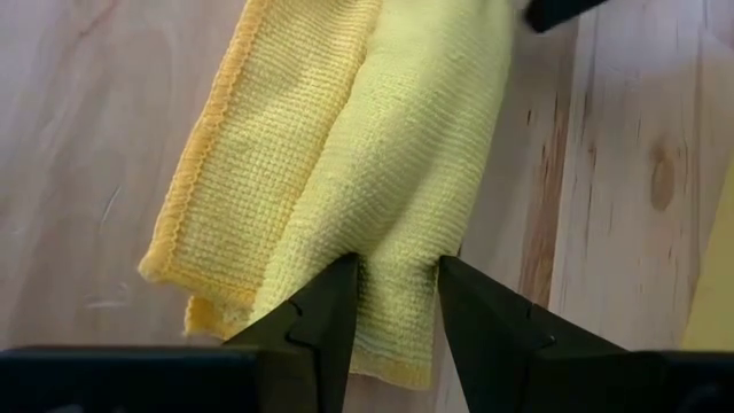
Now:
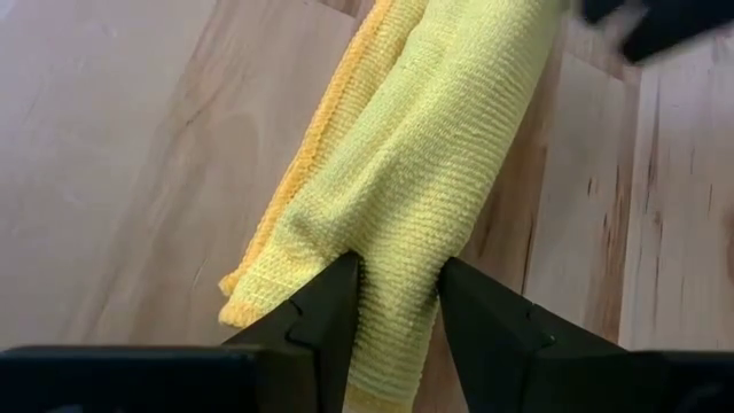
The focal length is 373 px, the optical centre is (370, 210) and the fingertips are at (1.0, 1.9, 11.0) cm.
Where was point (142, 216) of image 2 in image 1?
[33, 140]
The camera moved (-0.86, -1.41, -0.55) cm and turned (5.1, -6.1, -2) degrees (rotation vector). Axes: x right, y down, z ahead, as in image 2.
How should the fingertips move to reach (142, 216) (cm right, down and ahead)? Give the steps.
Match in image 1: (33, 140)
Lens distortion: small
With the camera's turn undone = (33, 140) rotated by (-5.1, 6.1, 2) degrees = (104, 168)
Parallax in y = 168 - 216 = -48 px
Pixels from centre = 168 - 210 = -42 px
Depth = (focal length · move down - pixels from centre · move ahead) / parallax = (373 · (-1.41) - (-42) · (-0.55)) / (-48) = (-525.93 - 23.1) / (-48) = -549.03 / (-48) = 11.4 cm
Right of the camera = (x - centre x) · depth / focal length = (142 - 370) · 11.4 / 373 = -7.0 cm
Down from the camera = (y - centre y) · depth / focal length = (216 - 210) · 11.4 / 373 = 0.2 cm
Offset = (right, down, depth) - fingertips = (-7.0, 0.2, 11.4) - (1.0, 1.9, 11.0) = (-8.0, -1.7, 0.4) cm
Between the fingers? no
